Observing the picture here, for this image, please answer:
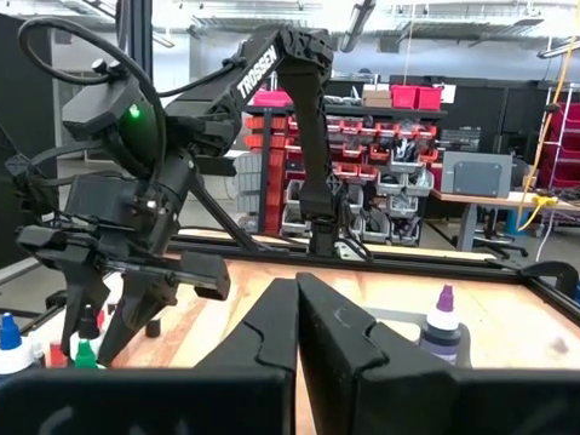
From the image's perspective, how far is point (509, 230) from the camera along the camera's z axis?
145.24 inches

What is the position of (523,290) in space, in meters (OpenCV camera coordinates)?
(0.406, 0.127, 0.717)

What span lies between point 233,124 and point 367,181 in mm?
1923

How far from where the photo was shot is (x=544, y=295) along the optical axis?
685 mm

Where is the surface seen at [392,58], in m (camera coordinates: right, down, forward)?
(1.192, -1.859, 4.706)

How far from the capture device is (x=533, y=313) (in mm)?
625

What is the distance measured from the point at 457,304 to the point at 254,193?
2.192 metres

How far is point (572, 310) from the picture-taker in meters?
0.620

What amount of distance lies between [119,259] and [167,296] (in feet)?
0.162

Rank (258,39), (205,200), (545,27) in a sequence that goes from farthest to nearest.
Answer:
(545,27) > (205,200) > (258,39)

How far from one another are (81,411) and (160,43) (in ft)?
17.906

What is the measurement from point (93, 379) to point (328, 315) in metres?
0.052

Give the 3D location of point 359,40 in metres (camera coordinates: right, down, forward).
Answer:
(0.803, -2.090, 4.716)

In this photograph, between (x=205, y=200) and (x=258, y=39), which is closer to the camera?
(x=258, y=39)

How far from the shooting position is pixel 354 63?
15.522 ft

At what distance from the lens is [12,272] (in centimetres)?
249.2

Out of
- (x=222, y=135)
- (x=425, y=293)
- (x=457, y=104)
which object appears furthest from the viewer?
(x=457, y=104)

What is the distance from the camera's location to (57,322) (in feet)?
1.564

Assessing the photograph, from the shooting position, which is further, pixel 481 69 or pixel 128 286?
pixel 481 69

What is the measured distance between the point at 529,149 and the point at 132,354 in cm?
425.8

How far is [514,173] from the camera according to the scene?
231.6cm

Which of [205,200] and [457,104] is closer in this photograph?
[205,200]

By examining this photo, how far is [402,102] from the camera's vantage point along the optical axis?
218.5cm
